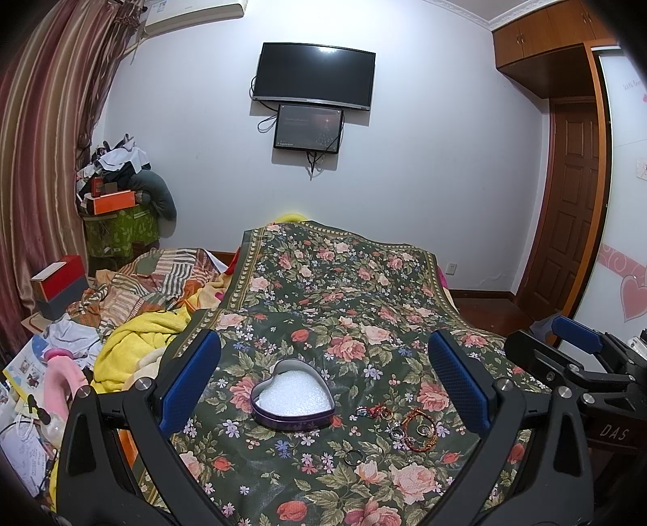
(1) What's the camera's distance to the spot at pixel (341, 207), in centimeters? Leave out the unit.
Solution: 158.0
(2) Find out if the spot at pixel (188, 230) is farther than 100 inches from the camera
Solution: no
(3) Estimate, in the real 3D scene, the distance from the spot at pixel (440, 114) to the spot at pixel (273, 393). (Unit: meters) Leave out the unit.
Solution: 1.815
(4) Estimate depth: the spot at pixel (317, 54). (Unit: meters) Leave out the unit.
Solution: 1.135
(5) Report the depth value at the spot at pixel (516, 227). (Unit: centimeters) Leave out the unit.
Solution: 168.9
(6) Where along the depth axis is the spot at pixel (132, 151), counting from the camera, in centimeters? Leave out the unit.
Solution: 108.3
